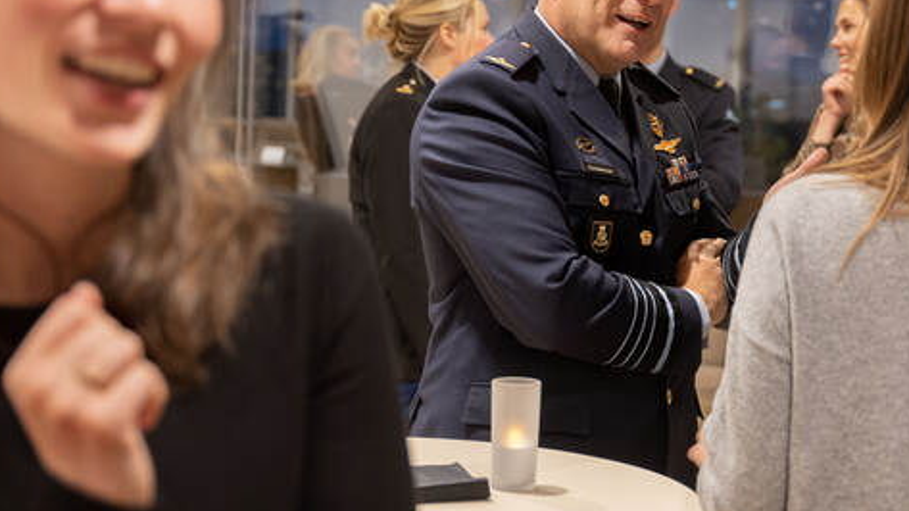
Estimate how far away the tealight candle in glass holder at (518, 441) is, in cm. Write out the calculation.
Edges: (515, 377), (515, 492)
Real span ≈ 15.7 cm
Span in the image = 492 − 377 = 115 px
Focal length ≈ 1470 px
Depth = focal length × real span ÷ span in the image = 1470 × 15.7 ÷ 115 = 200.7 cm
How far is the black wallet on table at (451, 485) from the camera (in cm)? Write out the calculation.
Edges: (413, 485), (488, 480)
Real span ≈ 10.0 cm
Span in the image = √((488 − 413)² + (485 − 480)²) = 75 px
Depth = focal length × real span ÷ span in the image = 1470 × 10.0 ÷ 75 = 196.0 cm
